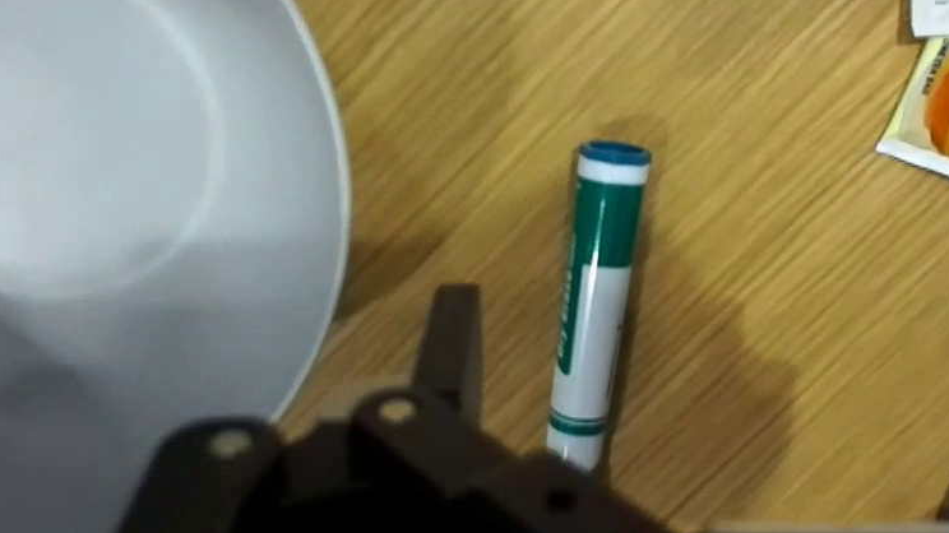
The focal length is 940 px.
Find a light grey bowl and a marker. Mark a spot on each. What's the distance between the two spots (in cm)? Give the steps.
Light grey bowl: at (40, 168), depth: about 23.5 cm
Marker: at (612, 165), depth: about 24.5 cm
Offset across the image: about 14.5 cm
Depth offset = 24.5 - 23.5 = 1.0 cm
Straight-line distance = sqrt(offset across the image^2 + depth offset^2) = sqrt(14.5^2 + 1.0^2) = 14.5 cm
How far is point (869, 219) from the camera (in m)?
0.28
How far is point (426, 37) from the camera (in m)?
0.24
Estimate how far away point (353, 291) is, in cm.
26.1
